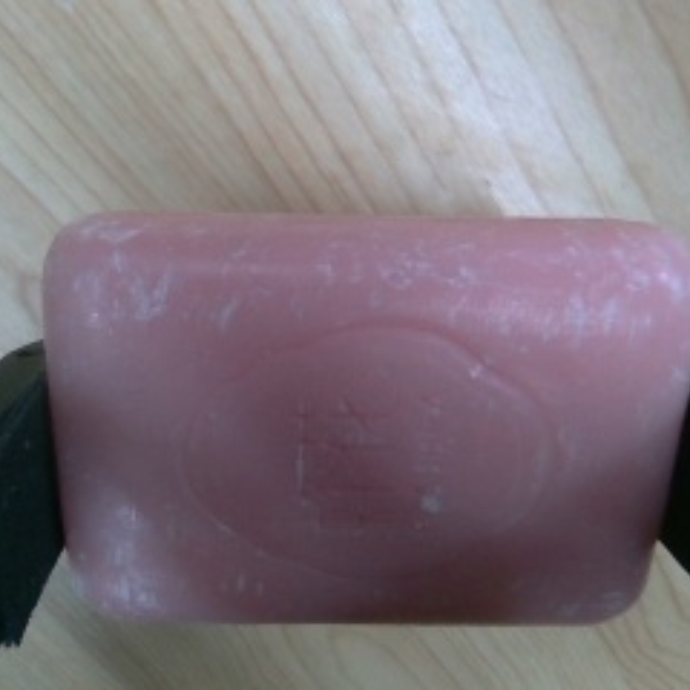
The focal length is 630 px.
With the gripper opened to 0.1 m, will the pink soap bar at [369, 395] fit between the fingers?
Yep.

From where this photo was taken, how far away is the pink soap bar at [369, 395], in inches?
Approximately 2.6 in.

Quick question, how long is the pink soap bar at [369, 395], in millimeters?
That's around 72 mm.

